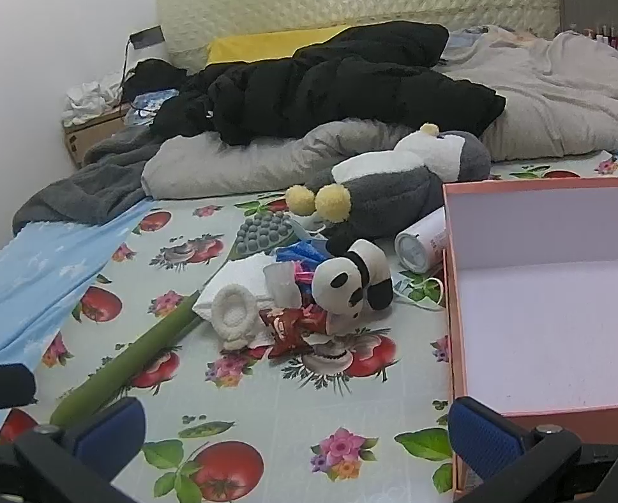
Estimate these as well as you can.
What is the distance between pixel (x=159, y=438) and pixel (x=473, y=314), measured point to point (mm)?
363 mm.
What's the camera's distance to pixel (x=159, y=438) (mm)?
435 mm.
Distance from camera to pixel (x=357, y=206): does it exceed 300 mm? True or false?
True.
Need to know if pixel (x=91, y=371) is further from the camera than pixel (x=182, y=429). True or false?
True.
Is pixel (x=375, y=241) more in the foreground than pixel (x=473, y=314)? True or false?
False.
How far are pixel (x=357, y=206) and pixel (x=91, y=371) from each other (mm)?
400 mm.
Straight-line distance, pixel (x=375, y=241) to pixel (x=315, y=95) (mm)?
369 mm.
